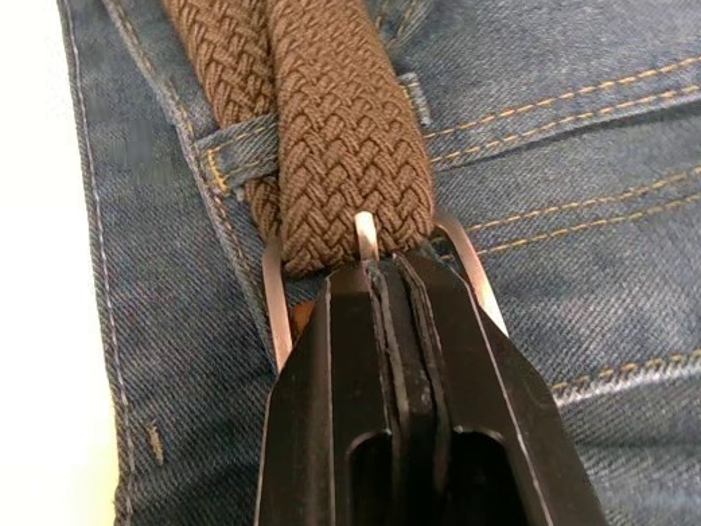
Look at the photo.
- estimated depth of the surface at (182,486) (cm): 8.9
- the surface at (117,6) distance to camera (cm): 13.8
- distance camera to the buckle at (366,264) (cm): 8.6
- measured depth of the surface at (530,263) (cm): 10.6
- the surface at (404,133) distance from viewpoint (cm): 10.0
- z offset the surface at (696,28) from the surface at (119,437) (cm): 2.6
